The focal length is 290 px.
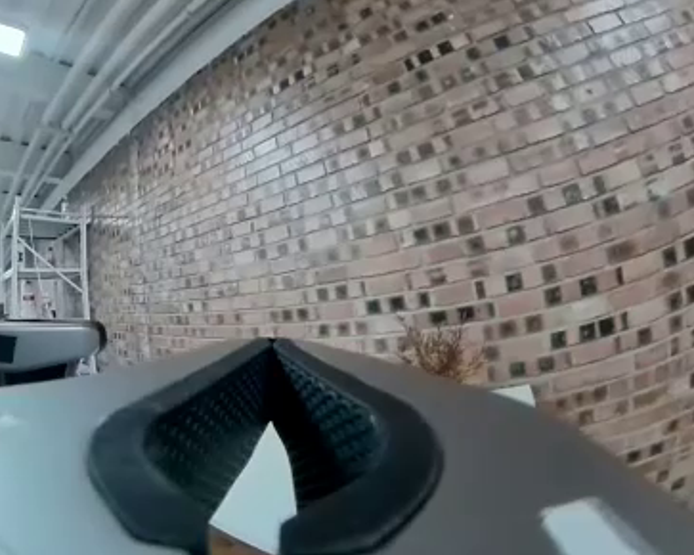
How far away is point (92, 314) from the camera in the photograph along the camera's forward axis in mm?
1851

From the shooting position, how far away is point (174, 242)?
4.297ft

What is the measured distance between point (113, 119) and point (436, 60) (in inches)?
94.04

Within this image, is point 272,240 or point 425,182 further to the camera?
point 272,240

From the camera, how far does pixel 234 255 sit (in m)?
1.152

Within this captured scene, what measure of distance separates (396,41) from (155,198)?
146.2 cm

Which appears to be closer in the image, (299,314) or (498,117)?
(498,117)

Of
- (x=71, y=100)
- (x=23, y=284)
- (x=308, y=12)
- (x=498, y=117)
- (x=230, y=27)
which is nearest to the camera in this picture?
(x=498, y=117)

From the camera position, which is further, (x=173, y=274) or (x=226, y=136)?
(x=173, y=274)

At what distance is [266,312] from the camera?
110.9 cm

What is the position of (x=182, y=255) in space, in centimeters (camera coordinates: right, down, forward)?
(-80.8, -8.0, 129.3)

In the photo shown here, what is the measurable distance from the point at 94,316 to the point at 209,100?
1976 millimetres

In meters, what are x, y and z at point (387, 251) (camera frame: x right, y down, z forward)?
(0.124, -0.077, 0.909)

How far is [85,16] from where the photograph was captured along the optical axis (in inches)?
33.08

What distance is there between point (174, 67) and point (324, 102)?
3.889ft

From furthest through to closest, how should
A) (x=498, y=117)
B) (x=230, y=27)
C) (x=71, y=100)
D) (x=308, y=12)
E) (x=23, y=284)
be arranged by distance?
(x=23, y=284) → (x=71, y=100) → (x=230, y=27) → (x=308, y=12) → (x=498, y=117)

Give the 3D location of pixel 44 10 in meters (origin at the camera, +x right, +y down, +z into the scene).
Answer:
(-1.797, -1.547, 0.638)

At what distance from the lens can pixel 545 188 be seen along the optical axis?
0.719 m

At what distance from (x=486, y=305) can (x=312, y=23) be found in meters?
1.209

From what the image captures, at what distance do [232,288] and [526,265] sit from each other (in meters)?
1.045

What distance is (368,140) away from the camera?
2.905 feet

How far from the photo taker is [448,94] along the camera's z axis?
0.771 m

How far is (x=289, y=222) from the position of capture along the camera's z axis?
3.383 ft
